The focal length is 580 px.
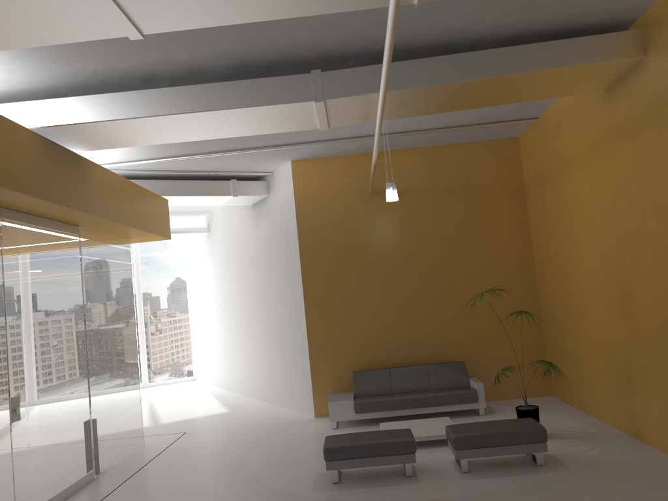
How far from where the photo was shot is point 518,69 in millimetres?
5816

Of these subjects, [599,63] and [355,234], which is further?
[355,234]

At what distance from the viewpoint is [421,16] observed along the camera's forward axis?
533cm

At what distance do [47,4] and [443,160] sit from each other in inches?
293

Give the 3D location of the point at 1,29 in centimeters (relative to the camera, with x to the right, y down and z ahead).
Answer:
(-234, -155, 406)

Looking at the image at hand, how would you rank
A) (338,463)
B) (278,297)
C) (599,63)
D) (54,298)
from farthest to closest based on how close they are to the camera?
(278,297) → (54,298) → (338,463) → (599,63)

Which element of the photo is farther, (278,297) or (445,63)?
(278,297)

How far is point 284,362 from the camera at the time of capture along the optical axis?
11.0 meters

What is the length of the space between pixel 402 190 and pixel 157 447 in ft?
19.0

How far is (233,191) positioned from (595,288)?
650 cm

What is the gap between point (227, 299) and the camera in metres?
13.9

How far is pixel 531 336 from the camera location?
9.89 metres

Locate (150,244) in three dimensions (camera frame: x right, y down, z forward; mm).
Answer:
(-5356, -181, 16872)

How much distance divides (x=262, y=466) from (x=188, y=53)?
4933 mm

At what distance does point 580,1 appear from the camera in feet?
17.5

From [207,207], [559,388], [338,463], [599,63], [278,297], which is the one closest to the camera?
[599,63]

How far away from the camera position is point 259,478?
6.76 metres

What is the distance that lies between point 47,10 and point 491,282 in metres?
7.97

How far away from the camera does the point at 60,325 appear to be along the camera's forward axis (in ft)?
23.0

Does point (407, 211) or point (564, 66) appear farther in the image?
point (407, 211)

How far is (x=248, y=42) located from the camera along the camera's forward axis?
550cm

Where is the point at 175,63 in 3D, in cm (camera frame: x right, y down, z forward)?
(-160, -188, 581)

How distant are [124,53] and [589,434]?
688 centimetres
